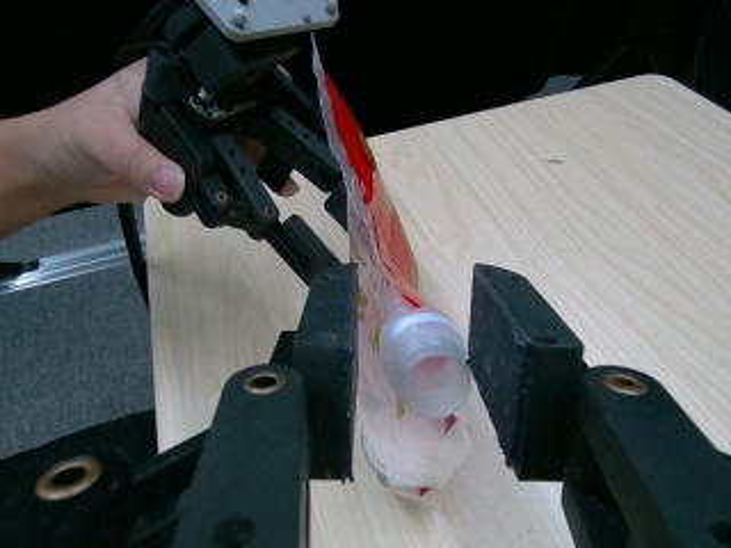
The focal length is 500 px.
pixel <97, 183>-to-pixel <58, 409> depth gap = 74.1cm.
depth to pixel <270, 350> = 34.3cm.
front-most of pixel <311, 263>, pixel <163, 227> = Pixel <311, 263>.
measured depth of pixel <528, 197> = 43.6cm.
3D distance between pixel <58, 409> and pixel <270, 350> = 90.0cm.
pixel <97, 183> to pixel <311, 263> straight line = 13.3cm.
